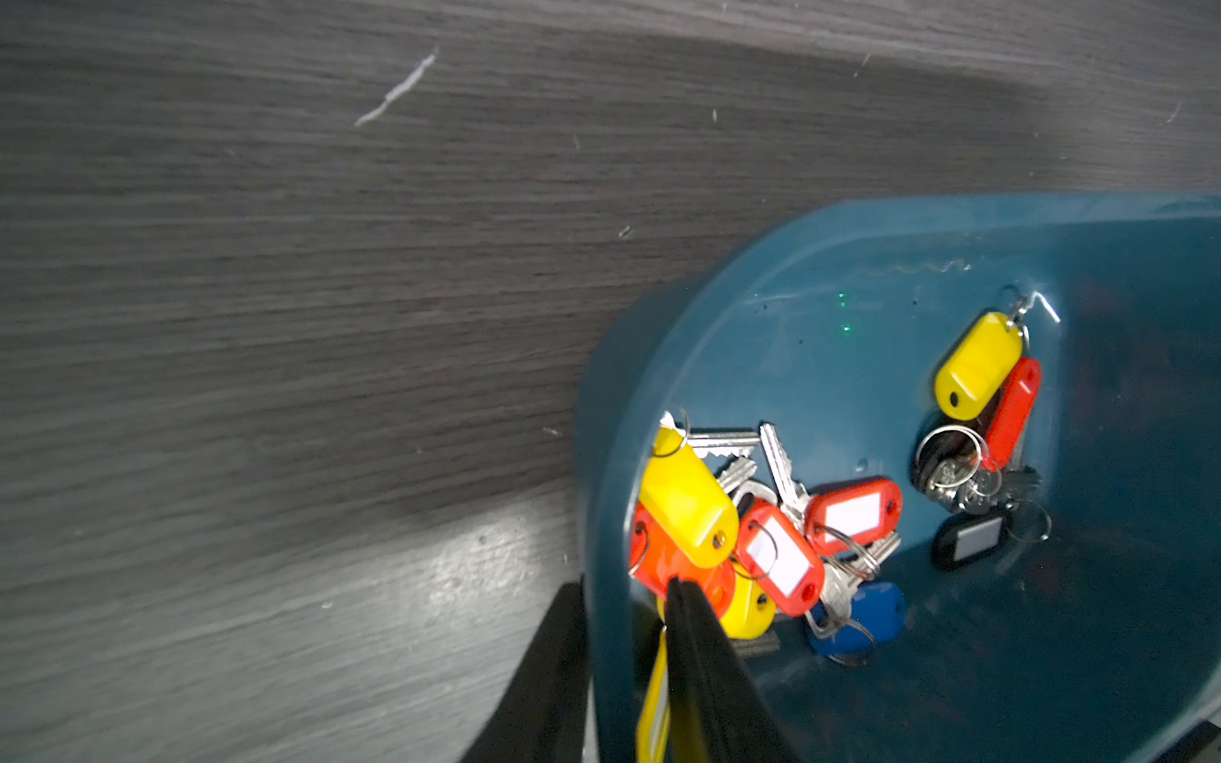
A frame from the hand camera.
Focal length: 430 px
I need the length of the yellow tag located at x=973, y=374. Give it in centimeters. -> 3.9 cm
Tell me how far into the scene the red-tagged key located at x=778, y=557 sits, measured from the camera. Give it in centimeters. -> 13.1 cm
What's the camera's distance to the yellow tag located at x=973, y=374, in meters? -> 0.156 m
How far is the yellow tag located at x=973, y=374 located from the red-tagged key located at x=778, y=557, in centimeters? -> 10.0 cm
